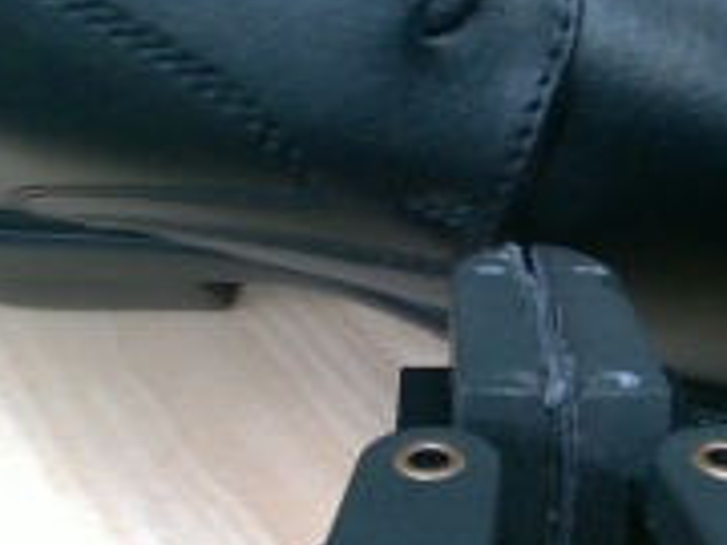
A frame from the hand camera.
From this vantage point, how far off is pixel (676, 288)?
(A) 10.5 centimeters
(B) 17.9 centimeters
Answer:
A
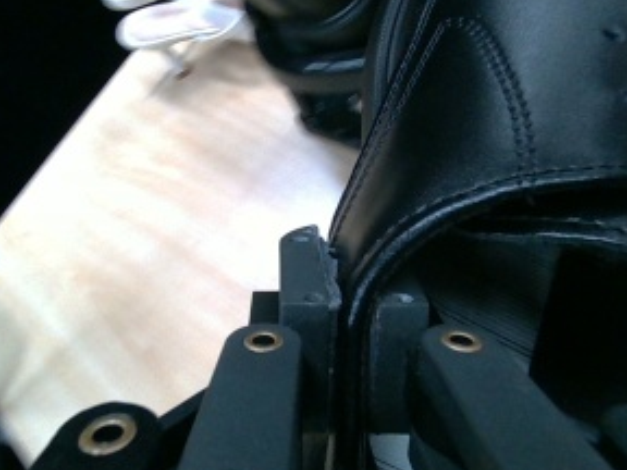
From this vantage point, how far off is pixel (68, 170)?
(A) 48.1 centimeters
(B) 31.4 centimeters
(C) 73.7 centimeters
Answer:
A
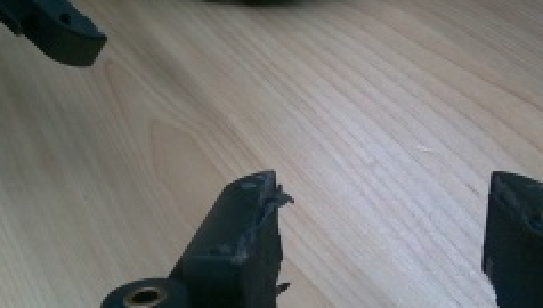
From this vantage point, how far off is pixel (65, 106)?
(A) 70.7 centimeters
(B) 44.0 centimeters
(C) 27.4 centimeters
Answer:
C
